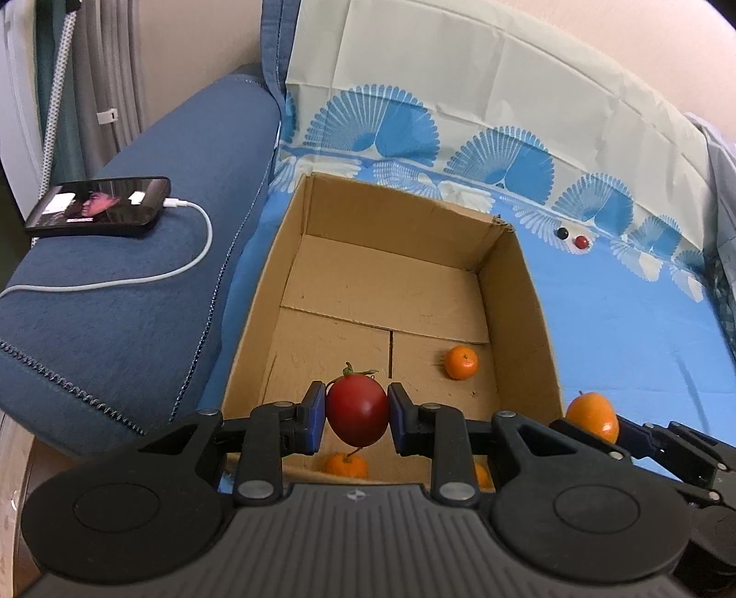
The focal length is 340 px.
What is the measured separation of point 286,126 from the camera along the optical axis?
23.76 inches

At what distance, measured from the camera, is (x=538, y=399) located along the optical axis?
29.9cm

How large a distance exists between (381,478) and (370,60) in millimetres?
671

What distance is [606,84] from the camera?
494 mm

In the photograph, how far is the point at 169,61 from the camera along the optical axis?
0.642 meters

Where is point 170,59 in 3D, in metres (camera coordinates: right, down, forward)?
(-0.512, -0.675, 0.640)

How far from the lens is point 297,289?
0.409 metres

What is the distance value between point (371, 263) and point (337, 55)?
42.5 centimetres

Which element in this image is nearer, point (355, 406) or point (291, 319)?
point (355, 406)

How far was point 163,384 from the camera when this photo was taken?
0.852ft

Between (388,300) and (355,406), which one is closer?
(355,406)

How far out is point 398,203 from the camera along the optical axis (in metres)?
0.420

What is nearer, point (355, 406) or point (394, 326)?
point (355, 406)

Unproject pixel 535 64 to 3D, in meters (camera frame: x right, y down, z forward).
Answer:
(0.364, -0.501, 0.501)

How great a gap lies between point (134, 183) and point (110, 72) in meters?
0.639

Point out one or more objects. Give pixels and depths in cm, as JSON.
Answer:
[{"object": "red tomato", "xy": [356, 414], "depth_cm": 13.0}, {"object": "cardboard box", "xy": [528, 322], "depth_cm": 34.8}]

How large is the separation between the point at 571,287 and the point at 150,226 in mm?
672

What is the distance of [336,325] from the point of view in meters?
0.395
